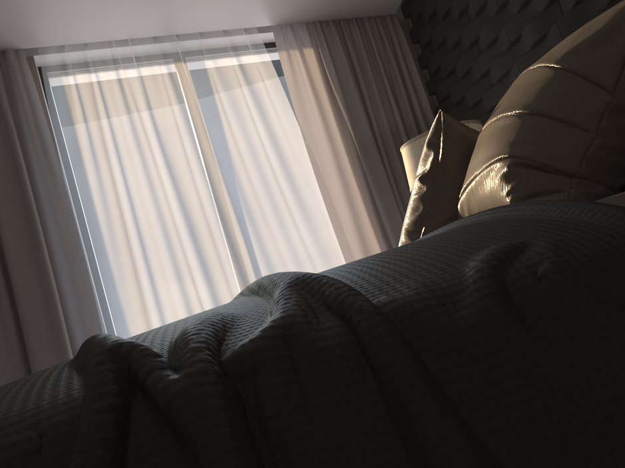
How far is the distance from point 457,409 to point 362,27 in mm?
4222

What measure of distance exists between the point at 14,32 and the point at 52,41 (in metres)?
0.21

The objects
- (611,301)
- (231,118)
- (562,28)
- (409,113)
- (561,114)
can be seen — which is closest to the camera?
(611,301)

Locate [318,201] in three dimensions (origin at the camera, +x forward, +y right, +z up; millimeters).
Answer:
(3887, 45, 213)

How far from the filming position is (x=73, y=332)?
10.9 feet

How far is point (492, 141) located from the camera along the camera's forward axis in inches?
49.5

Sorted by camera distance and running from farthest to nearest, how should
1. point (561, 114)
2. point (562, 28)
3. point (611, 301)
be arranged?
point (562, 28)
point (561, 114)
point (611, 301)

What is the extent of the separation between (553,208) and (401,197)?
11.3 ft

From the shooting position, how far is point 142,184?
3620 millimetres

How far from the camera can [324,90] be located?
3.99 metres

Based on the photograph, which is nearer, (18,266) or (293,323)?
(293,323)

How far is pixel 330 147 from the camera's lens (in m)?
3.96

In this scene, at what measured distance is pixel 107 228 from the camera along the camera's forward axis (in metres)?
3.51

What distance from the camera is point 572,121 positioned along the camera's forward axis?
1.12 metres

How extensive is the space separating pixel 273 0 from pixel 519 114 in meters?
2.85

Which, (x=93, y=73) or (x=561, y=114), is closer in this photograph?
(x=561, y=114)

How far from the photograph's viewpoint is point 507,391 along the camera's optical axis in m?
0.35

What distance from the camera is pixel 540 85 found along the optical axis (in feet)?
3.93

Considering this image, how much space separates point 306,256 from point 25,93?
185 centimetres

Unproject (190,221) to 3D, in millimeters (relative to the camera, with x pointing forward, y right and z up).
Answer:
(3624, -728, 78)

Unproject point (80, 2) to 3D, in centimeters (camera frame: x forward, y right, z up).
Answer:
(327, -122, 122)

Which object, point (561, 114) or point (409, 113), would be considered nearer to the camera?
point (561, 114)

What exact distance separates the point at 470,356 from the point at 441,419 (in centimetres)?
5
